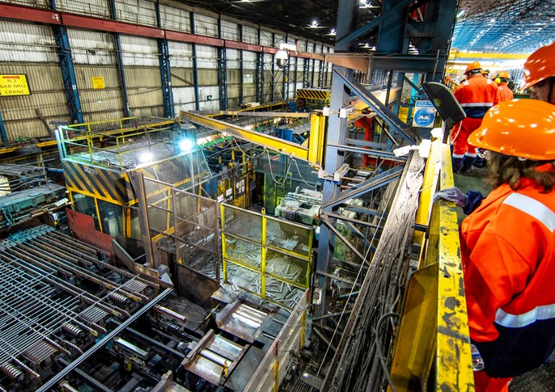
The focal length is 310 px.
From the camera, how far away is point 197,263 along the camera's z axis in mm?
6553

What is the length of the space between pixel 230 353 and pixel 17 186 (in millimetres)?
7162

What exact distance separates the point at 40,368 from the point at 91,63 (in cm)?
1308

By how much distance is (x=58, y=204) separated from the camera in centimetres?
758

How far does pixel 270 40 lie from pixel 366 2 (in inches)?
558

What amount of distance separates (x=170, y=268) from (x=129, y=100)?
38.7 ft

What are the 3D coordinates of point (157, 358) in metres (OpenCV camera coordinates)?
(-1.86, 2.45, 4.88)

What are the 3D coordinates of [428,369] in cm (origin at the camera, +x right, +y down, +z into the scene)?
(81, 93, 177)

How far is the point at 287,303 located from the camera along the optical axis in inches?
253

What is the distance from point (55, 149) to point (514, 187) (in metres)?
15.1

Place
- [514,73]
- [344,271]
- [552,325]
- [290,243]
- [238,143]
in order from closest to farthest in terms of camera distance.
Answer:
[552,325] → [344,271] → [290,243] → [238,143] → [514,73]

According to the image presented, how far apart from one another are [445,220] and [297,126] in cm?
1334

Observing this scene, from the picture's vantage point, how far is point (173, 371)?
4698 millimetres

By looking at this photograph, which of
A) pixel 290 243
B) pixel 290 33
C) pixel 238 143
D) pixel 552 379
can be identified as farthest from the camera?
pixel 290 33

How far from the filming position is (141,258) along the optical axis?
7281 millimetres

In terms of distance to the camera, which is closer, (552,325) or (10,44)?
(552,325)

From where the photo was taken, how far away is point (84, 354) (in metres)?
4.35

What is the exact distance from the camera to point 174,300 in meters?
6.21

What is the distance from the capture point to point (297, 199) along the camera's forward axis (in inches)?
405

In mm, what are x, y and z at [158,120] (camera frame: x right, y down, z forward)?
(-5303, -3455, 13345)

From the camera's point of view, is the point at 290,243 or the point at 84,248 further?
the point at 290,243

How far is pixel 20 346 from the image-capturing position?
14.2 ft
